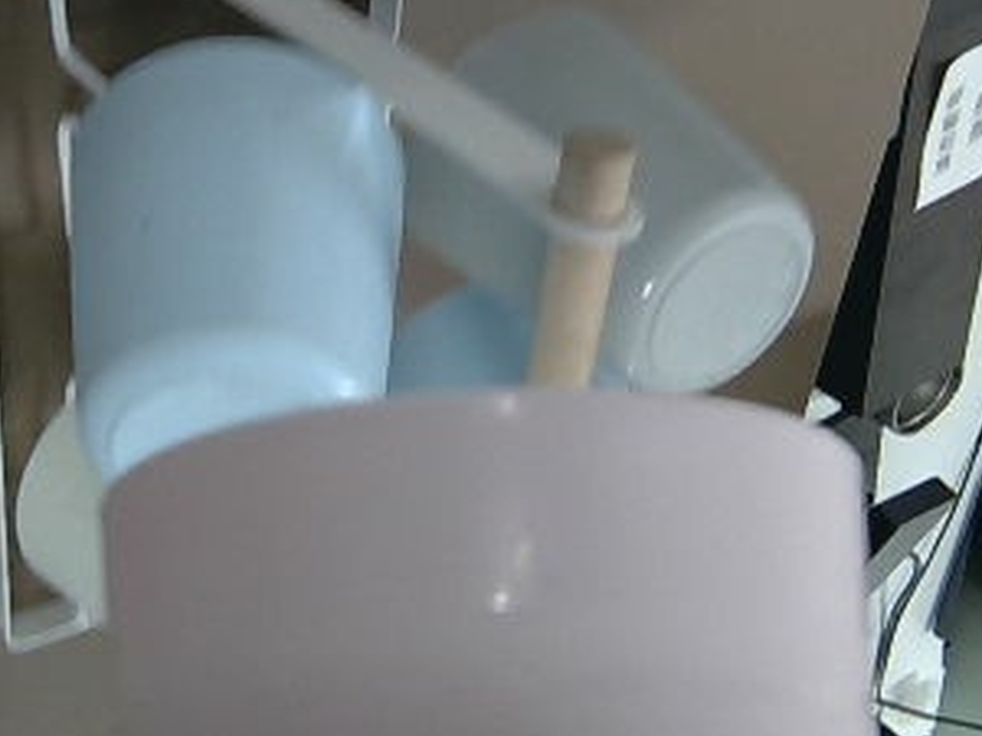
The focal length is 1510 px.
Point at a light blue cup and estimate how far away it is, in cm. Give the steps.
Pixel: (237, 168)
Opposite edges: (73, 261), (394, 261)
Size in the image = 394 - 73 = 321 px
Actual size: about 6.6 cm
Depth = focal length * actual size / size in the image = 1510 * 6.6 / 321 = 31.0 cm
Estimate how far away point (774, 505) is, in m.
0.116
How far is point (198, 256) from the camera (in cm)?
29.6
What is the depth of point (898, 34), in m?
0.595
